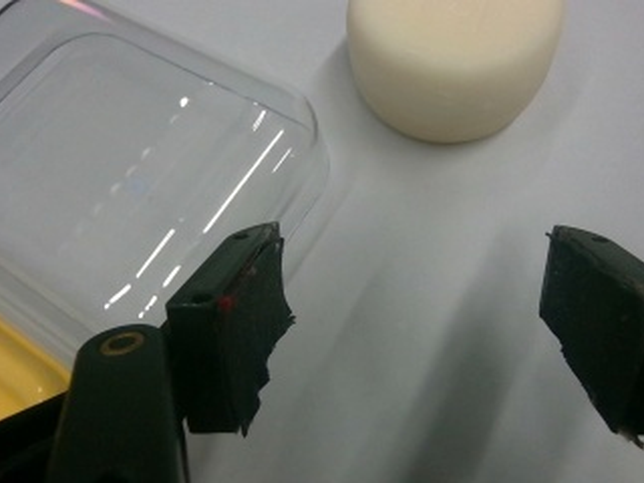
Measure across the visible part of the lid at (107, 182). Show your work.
Physical size ≈ 12.3 cm
Opposite edges: (34, 341), (172, 41)
Size in pixels = √((172 - 34)² + (341 - 41)²) = 330 px
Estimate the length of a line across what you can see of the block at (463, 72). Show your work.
Physical size ≈ 5.7 cm
Opposite edges: (353, 72), (546, 72)
Size in pixels = 546 - 353 = 193 px
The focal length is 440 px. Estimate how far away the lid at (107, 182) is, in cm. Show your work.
Depth = focal length · physical size / size in pixels = 440 · 12.3 / 330 = 16.4 cm
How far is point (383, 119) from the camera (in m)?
0.145
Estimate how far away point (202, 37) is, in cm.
17.8
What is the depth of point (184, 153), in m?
0.156
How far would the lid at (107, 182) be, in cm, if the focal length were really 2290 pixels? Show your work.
Depth = focal length · physical size / size in pixels = 2290 · 12.3 / 330 = 85.4 cm
